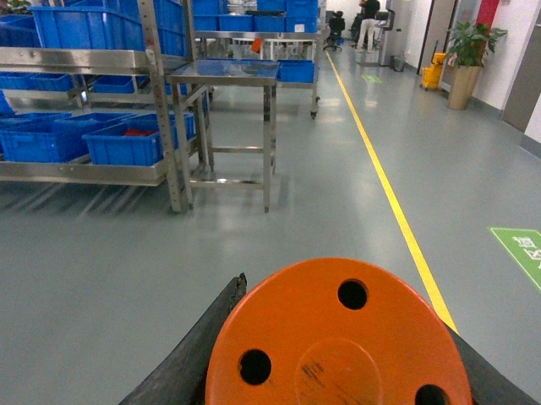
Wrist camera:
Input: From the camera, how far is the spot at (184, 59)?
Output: In camera coordinates, the spot at (184, 59) has a depth of 2.14 m.
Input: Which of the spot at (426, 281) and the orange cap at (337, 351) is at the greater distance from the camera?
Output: Seen from the camera, of the spot at (426, 281) and the orange cap at (337, 351) the further one is the spot at (426, 281).
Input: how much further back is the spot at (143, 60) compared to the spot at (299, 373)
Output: Compared with the spot at (299, 373), the spot at (143, 60) is farther from the lens by 1.48 m.
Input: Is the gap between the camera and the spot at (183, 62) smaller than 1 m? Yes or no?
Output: no
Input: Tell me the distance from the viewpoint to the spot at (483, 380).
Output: The distance between the lens and the spot at (483, 380) is 0.07 m.
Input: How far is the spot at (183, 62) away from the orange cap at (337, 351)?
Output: The distance from the spot at (183, 62) to the orange cap at (337, 351) is 2.21 m.
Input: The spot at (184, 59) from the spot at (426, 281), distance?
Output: A straight line from the spot at (184, 59) to the spot at (426, 281) would be 1.90 m long.
